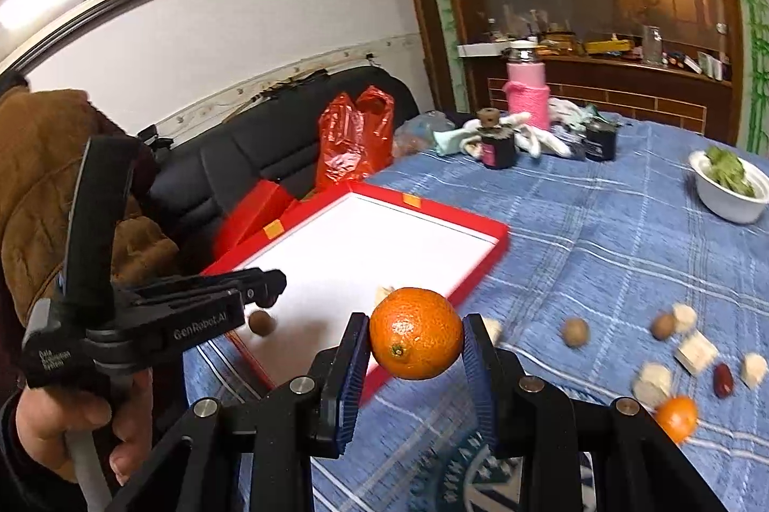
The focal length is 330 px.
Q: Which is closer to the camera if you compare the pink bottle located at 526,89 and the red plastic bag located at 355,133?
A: pink bottle
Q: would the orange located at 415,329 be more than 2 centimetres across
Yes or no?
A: yes
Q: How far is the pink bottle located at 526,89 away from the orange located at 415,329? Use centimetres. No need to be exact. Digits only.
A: 49
